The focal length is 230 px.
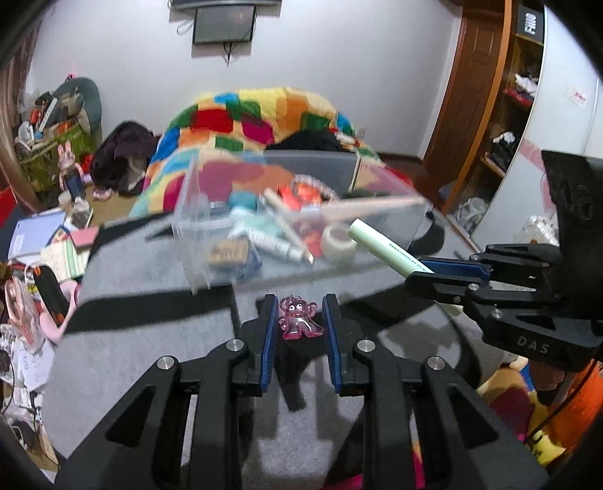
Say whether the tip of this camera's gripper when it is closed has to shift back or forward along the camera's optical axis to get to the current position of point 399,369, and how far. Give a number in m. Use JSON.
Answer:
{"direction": "back", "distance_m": 0.067}

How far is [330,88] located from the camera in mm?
1551

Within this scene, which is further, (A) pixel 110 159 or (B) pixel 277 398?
(A) pixel 110 159

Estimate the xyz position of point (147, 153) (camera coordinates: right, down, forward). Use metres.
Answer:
(-0.593, -0.345, 0.697)

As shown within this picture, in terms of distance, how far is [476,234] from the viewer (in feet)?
3.949

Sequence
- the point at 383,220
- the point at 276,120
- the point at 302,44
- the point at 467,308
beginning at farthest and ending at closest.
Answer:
the point at 302,44 > the point at 276,120 > the point at 383,220 > the point at 467,308

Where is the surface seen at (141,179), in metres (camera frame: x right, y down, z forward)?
(-0.630, -0.249, 0.729)

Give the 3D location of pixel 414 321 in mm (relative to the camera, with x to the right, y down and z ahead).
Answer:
(107, 74, 194)

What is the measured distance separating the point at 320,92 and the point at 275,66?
1.402 ft

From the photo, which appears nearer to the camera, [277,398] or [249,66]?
[277,398]

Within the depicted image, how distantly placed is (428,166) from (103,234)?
8.781 feet

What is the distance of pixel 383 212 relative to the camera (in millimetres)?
209

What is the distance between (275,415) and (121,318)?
0.154 m

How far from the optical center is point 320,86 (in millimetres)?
1522

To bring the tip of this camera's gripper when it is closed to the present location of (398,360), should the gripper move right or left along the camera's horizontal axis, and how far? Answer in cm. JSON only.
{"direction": "right", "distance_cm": 3.6}

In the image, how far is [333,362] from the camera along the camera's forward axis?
0.076 metres

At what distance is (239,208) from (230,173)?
0.179 ft

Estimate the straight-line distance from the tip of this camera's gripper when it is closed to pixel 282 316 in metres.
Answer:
0.014

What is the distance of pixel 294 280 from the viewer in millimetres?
224

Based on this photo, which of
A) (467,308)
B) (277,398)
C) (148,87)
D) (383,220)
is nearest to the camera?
(467,308)

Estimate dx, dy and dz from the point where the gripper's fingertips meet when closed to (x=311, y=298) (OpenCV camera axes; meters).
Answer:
(0.009, 0.016, 0.078)

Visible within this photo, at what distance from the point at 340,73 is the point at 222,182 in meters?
1.772

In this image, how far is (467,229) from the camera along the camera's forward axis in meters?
1.300

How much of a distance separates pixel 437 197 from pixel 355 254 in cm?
194.8

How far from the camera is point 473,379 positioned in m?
0.141

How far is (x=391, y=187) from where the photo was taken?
28.9cm

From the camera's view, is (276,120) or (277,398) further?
(276,120)
